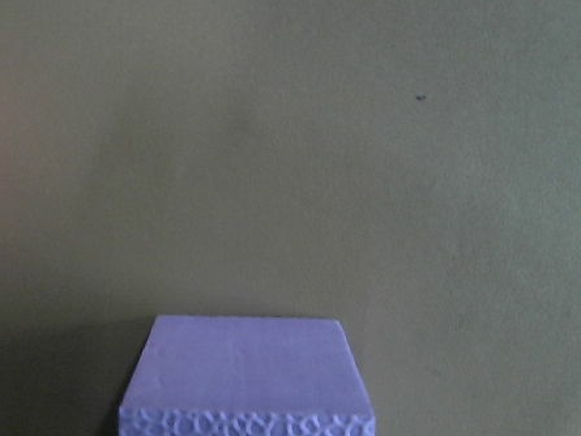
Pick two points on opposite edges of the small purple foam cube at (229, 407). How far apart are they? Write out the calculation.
Actual span ≈ 6.1 cm
Edges: (120, 407), (371, 407)
Span in the image = 371 − 120 = 251 px
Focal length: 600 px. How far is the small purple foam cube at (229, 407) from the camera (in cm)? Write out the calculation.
Distance from the camera = focal length × actual span / span in the image = 600 × 6.1 / 251 = 14.6 cm
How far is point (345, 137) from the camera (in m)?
0.191
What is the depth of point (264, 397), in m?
0.152
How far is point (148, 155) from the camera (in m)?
0.193
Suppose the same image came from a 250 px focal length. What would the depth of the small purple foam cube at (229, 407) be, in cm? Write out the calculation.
Distance from the camera = focal length × actual span / span in the image = 250 × 6.1 / 251 = 6.1 cm
